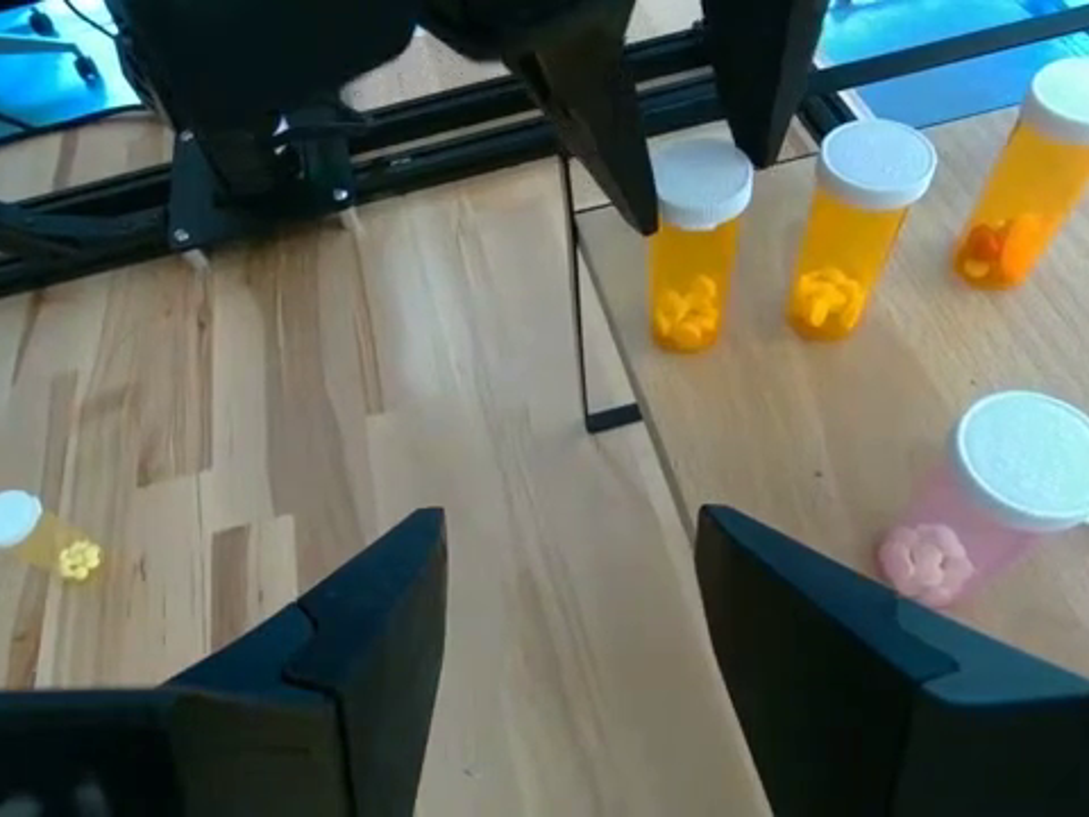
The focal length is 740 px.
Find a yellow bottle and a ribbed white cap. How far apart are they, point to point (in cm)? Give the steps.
Yellow bottle: at (1085, 110), depth ~ 18.0 cm
Ribbed white cap: at (704, 169), depth ~ 18.4 cm
Difference across the image ~ 9.5 cm
Depth difference = 18.4 - 18.0 = 0.4 cm
Total distance = sqrt(difference across the image**2 + depth difference**2) = sqrt(9.5**2 + 0.4**2) = 9.5 cm
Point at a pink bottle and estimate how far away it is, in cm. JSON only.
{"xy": [1022, 486], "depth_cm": 13.0}
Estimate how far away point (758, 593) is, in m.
0.084
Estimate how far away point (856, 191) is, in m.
0.178
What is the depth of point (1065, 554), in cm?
18.2
